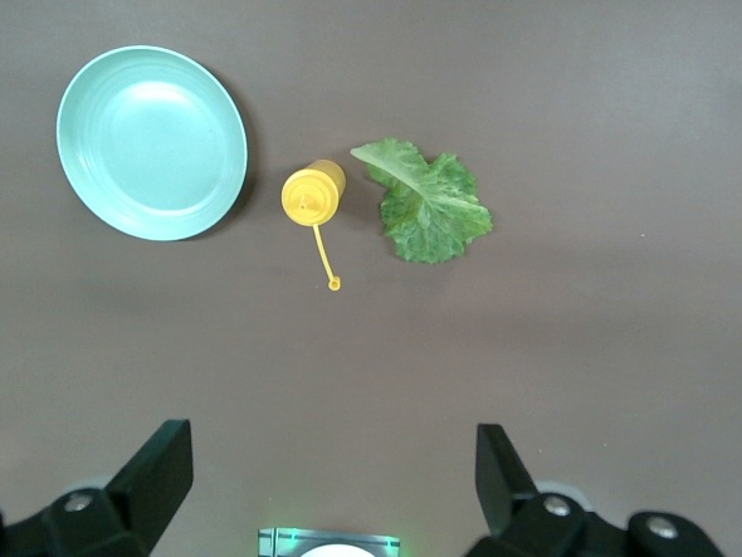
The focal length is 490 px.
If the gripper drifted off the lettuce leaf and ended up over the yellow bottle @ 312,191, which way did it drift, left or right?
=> left
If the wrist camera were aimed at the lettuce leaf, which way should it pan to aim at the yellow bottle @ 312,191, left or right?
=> left
